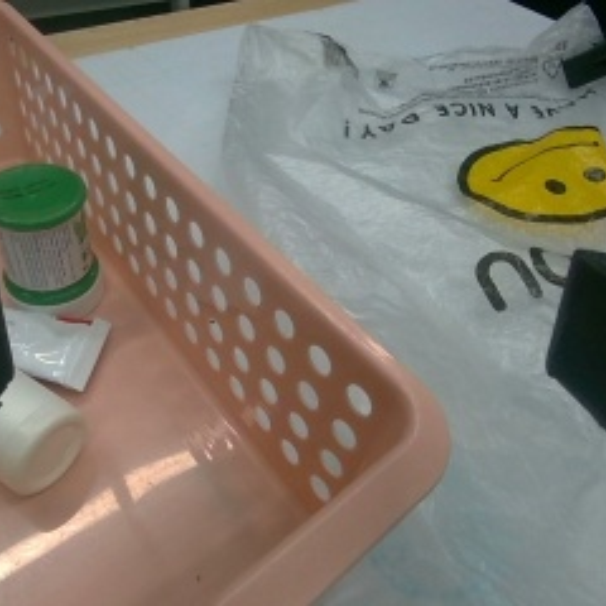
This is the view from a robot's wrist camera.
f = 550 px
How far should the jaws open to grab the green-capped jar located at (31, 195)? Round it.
Edge to edge, the green-capped jar located at (31, 195) spans 3 centimeters.

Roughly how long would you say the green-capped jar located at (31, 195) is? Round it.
The maximum extent of the green-capped jar located at (31, 195) is roughly 6 centimeters.

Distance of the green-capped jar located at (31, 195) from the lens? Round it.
From the viewpoint of this photo, the green-capped jar located at (31, 195) is 21 centimeters away.

